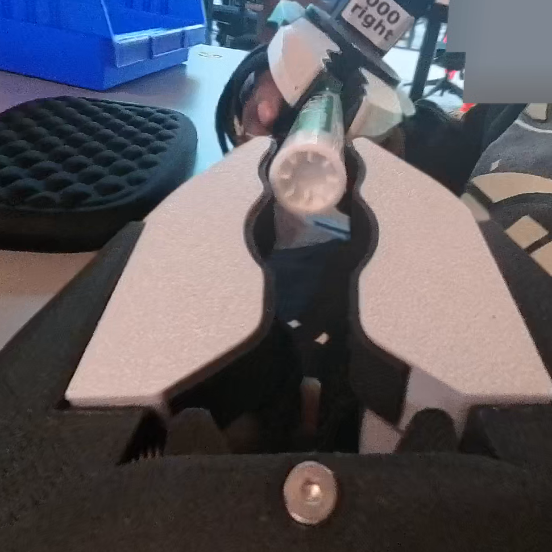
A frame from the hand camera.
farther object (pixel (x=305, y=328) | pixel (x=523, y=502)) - pixel (x=305, y=328)
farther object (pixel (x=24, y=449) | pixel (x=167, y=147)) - pixel (x=167, y=147)
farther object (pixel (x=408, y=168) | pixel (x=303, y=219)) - pixel (x=303, y=219)
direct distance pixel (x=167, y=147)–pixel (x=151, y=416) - 24.0 cm
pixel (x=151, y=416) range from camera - 6.9 cm
